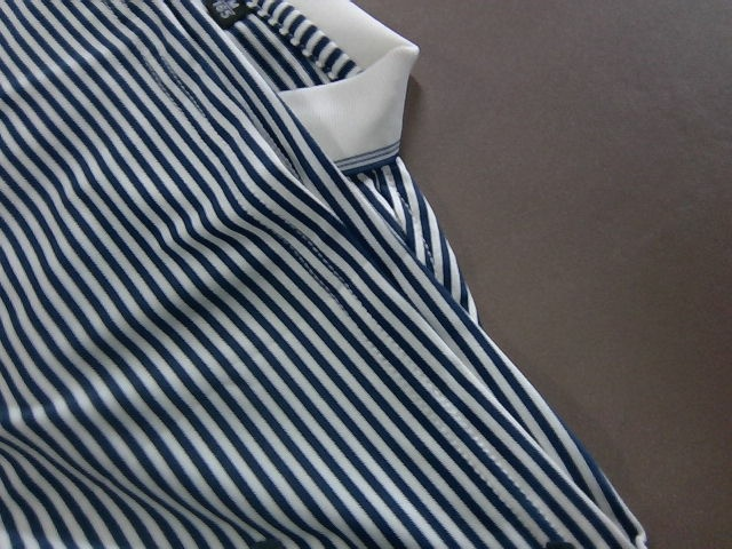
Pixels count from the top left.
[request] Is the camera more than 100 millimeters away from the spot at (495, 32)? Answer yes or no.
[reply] Yes.
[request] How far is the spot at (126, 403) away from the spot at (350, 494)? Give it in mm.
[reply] 81 millimeters.
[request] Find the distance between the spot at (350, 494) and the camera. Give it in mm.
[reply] 166 millimeters.
